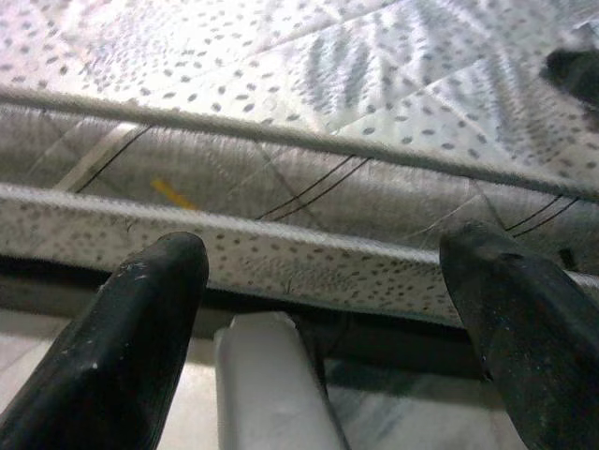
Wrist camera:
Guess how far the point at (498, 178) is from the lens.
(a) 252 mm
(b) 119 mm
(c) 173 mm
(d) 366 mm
a
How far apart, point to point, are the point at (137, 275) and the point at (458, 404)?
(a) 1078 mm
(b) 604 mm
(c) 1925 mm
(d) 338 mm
b
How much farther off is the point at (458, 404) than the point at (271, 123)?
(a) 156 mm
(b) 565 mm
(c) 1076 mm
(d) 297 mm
d
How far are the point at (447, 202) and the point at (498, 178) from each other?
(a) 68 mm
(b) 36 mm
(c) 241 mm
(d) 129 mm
b
